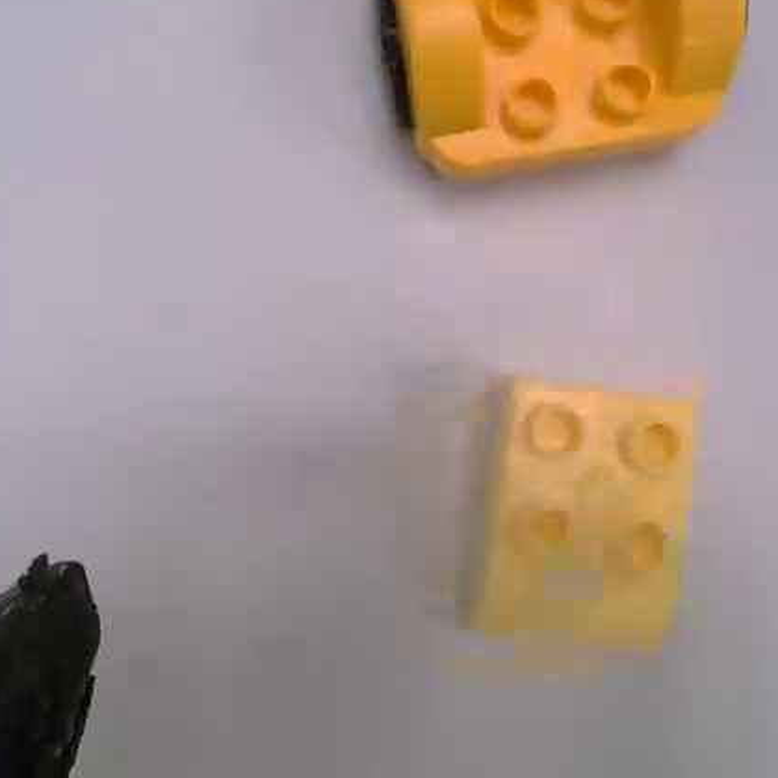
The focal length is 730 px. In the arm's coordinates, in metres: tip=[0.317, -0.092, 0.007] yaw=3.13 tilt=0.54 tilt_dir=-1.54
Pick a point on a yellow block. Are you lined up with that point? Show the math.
Yellow block: pixel (583, 509)
Going straight down, the gripper lands at: (451, 538)
Gap right in the picture ~ 0.023 m
Gap up in the picture ~ 0.008 m
Picture right, in the arm's axes = (cos(yaw), sin(yaw)) = (cos(3.13), sin(3.13)) = (-1.000, 0.012)
Picture up, in the arm's axes = (-sin(yaw), cos(yaw)) = (-0.012, -1.000)
Move = gap right * picture right + gap up * picture up = 0.023 * (-1.000, 0.012) + 0.008 * (-0.012, -1.000) = (-0.023, -0.008) m
Goal = tip + move = (0.317, -0.092) + (-0.023, -0.008) = (0.294, -0.100) m
Length of the move = sqrt((-0.023)**2 + (-0.008)**2) = 0.024 m
Lined up (within 0.02 m)? 0.024 >= 0.02, so no
